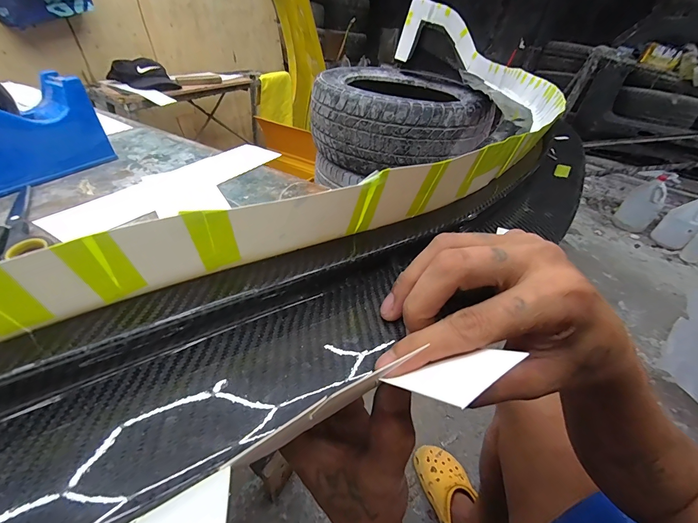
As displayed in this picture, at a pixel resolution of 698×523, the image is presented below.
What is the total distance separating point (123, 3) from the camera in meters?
1.320

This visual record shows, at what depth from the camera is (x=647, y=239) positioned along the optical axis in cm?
190.7

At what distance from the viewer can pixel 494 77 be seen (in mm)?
983

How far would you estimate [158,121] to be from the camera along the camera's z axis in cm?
152.3

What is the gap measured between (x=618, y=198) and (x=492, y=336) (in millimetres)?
2851

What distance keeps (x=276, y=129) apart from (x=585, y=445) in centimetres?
162.9

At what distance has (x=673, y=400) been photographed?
1097mm

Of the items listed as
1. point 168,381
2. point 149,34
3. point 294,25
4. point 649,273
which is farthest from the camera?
point 294,25

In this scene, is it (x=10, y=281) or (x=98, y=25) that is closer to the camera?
(x=10, y=281)

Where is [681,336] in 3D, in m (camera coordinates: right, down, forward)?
(1.020, 0.231, 1.024)

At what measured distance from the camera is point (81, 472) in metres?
0.122

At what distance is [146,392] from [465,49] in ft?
4.438

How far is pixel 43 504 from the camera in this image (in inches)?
4.54

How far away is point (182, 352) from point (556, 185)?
453 mm

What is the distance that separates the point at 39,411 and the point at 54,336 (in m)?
0.030

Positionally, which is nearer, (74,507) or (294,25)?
(74,507)

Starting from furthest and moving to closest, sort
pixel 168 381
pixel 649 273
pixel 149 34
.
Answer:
pixel 649 273, pixel 149 34, pixel 168 381

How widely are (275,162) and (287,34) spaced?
102.5 cm

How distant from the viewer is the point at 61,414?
0.447 ft

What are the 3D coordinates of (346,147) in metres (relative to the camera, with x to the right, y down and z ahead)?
(-0.009, -0.347, 1.018)

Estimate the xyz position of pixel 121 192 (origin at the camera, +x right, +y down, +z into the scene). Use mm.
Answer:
(-227, -69, 333)

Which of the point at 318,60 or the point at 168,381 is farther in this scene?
the point at 318,60

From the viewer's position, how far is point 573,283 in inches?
5.61
